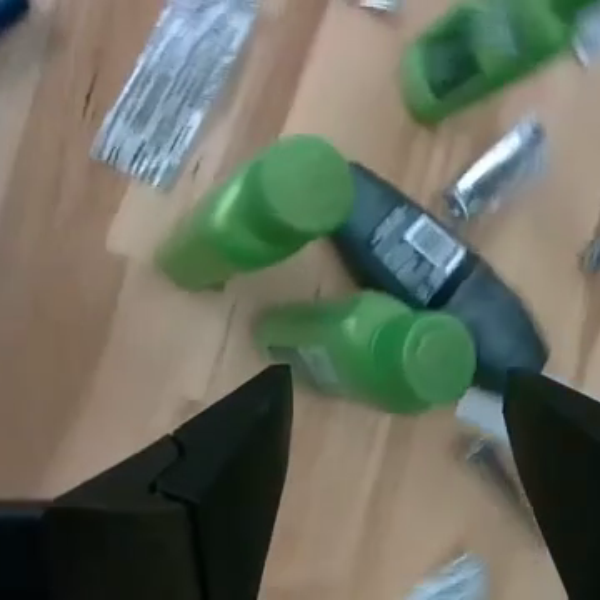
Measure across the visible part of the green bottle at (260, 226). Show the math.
Actual size ~ 2.2 cm
Edge pixels: (227, 180), (284, 258)
Size in pixels = sqrt((284 - 227)**2 + (258 - 180)**2) = 97 px
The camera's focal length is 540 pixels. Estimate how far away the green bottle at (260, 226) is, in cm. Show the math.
Depth = focal length * actual size / size in pixels = 540 * 2.2 / 97 = 12.2 cm
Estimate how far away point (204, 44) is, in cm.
19.5
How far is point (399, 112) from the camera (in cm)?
24.0
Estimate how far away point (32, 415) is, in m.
0.173
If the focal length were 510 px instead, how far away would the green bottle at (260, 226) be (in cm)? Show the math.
Depth = focal length * actual size / size in pixels = 510 * 2.2 / 97 = 11.6 cm
